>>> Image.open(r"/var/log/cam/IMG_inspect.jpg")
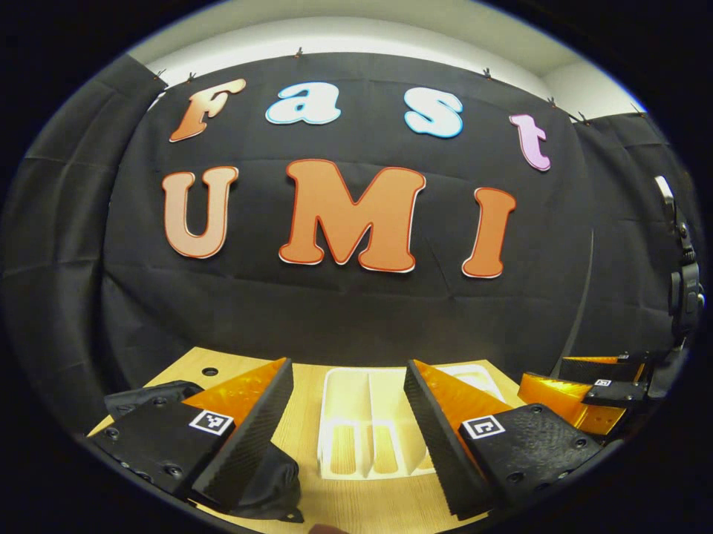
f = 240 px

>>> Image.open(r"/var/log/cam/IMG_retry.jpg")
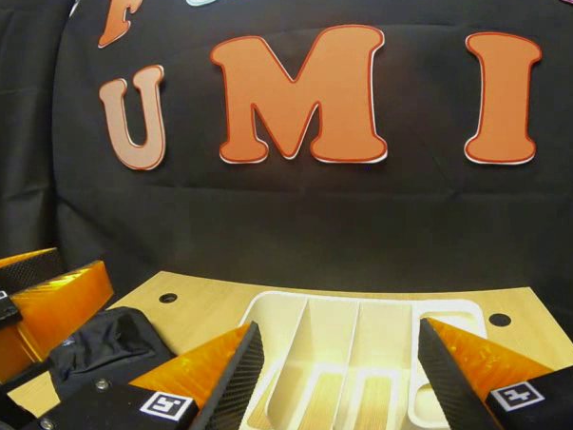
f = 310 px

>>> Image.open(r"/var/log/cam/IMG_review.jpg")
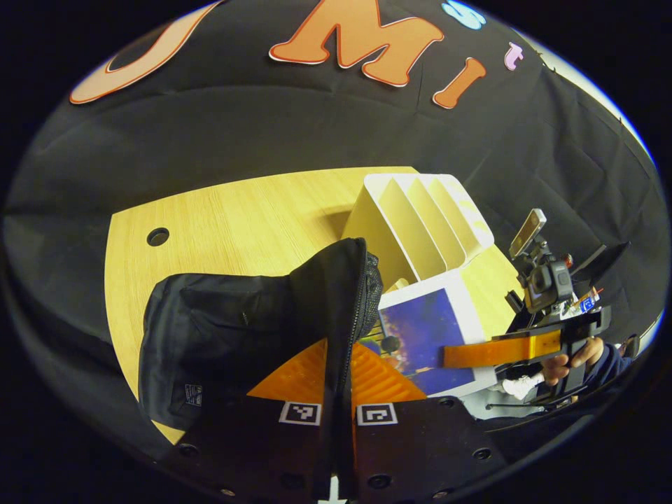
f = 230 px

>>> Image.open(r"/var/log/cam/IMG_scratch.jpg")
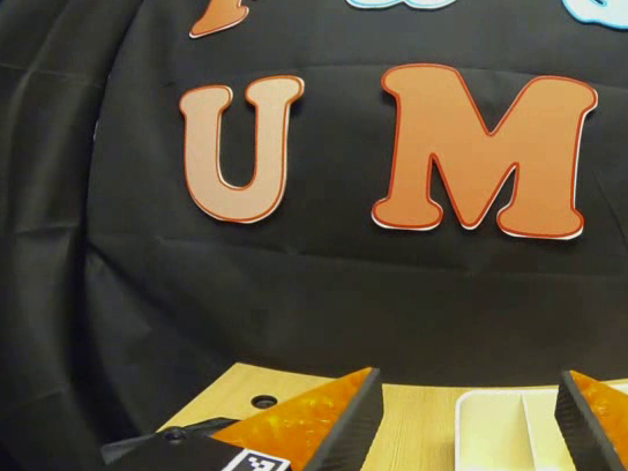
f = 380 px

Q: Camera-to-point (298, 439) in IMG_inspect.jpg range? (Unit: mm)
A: 380
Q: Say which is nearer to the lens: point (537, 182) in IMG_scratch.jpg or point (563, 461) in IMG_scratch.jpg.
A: point (563, 461) in IMG_scratch.jpg
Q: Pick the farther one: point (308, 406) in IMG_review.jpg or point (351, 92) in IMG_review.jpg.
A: point (351, 92) in IMG_review.jpg
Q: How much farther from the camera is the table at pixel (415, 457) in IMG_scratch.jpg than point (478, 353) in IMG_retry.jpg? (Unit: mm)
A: 400
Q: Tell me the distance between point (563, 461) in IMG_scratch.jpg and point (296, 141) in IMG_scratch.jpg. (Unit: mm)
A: 794
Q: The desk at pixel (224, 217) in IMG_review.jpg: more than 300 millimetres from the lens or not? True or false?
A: true
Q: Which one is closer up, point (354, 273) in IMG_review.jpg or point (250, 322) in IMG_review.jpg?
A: point (354, 273) in IMG_review.jpg
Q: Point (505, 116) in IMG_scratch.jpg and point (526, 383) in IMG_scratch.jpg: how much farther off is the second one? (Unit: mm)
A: 87
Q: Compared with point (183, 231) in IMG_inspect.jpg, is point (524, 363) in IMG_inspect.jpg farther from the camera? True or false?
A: true
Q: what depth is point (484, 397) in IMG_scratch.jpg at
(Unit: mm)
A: 408
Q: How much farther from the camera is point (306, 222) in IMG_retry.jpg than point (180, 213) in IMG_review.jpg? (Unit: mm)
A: 169
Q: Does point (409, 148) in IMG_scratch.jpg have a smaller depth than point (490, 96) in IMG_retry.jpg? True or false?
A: false
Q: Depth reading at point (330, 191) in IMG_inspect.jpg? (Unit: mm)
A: 622
